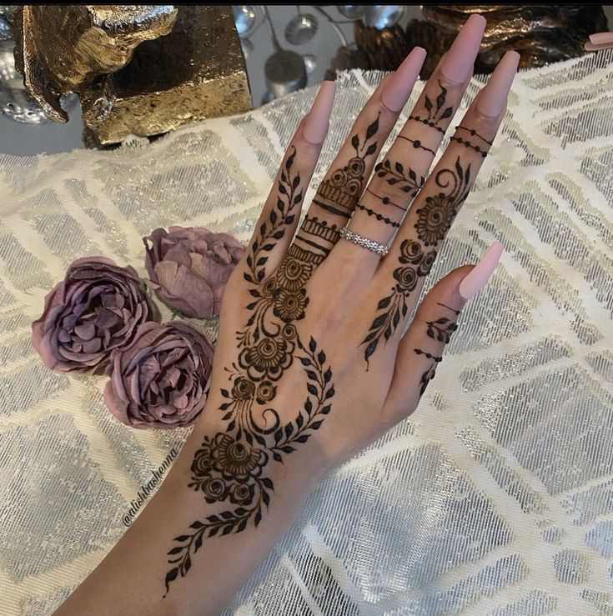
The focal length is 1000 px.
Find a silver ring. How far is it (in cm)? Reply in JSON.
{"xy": [364, 242], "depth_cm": 37.0}
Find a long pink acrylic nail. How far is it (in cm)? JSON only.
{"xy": [464, 50], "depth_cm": 36.2}
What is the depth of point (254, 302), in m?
0.373
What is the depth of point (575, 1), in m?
0.505
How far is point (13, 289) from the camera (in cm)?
42.3
